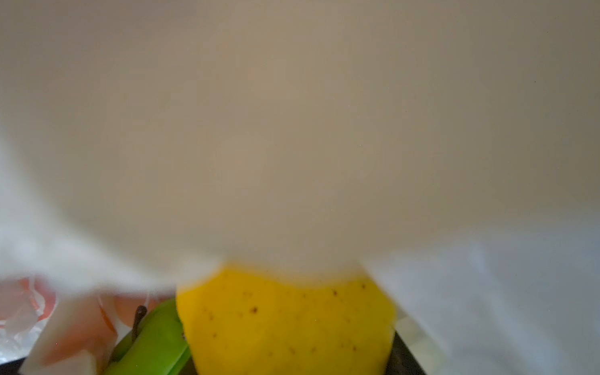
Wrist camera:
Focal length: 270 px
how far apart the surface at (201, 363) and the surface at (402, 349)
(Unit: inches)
approximately 2.2 inches
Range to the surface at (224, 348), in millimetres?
approximately 67 millimetres
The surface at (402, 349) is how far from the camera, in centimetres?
approximately 7.9 centimetres
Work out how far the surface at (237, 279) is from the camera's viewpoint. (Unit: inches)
approximately 2.8 inches
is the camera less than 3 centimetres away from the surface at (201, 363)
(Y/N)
N
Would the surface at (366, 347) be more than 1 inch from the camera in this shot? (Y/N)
Y
